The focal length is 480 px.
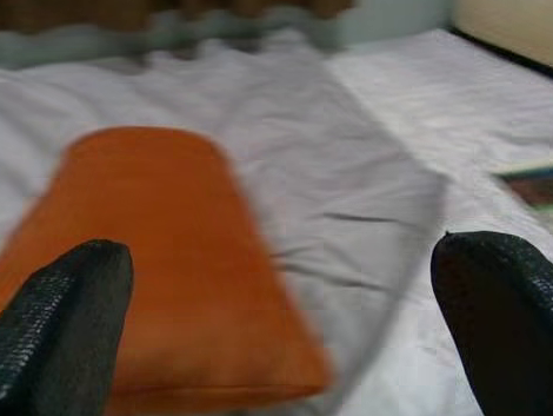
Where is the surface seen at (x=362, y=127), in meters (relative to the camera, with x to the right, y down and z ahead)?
(0.149, -0.139, 0.836)

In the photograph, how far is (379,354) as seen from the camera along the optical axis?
45.6 cm

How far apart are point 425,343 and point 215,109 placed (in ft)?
1.91

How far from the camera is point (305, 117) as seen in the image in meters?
0.87

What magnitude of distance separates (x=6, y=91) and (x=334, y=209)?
750 millimetres

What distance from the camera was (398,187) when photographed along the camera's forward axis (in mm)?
601

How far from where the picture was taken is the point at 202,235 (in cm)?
35.9

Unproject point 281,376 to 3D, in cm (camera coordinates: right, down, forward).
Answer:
(0.3, 10.3, 28.9)

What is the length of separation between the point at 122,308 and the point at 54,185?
424 millimetres

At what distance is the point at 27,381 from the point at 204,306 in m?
0.24

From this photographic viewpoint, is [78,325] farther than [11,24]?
No

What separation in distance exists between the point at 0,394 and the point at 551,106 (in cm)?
104.9

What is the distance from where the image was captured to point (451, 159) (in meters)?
0.78

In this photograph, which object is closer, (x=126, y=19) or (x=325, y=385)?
(x=325, y=385)

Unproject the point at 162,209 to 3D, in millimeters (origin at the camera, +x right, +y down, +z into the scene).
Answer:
(-94, 1, 387)

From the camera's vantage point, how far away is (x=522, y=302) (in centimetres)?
7.3

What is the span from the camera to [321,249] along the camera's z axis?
0.51 meters

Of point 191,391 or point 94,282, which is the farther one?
point 191,391

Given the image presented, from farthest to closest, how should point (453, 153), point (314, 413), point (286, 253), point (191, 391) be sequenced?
point (453, 153) > point (286, 253) > point (314, 413) > point (191, 391)

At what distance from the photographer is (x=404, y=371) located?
45.0cm

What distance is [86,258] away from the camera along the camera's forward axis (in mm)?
81

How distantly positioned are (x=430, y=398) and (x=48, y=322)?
437 mm

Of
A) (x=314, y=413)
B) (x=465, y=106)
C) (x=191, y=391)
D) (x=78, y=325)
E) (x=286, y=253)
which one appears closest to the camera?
(x=78, y=325)
